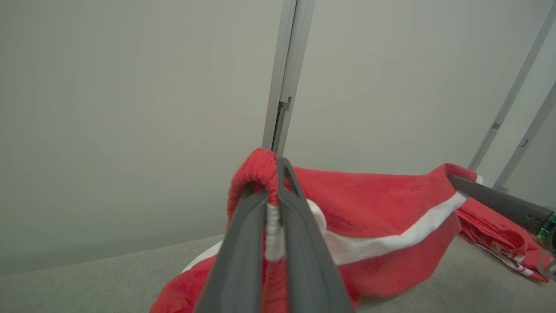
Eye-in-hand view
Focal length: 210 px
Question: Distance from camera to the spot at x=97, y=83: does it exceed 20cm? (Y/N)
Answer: Y

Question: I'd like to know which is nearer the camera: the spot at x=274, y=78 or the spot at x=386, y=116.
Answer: The spot at x=274, y=78

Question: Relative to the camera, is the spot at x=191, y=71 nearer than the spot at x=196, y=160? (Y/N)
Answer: Y

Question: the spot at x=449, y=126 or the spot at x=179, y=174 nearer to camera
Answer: The spot at x=179, y=174

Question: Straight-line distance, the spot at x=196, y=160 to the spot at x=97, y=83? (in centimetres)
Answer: 22.7cm

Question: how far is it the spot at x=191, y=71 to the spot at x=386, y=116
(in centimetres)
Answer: 54.8cm

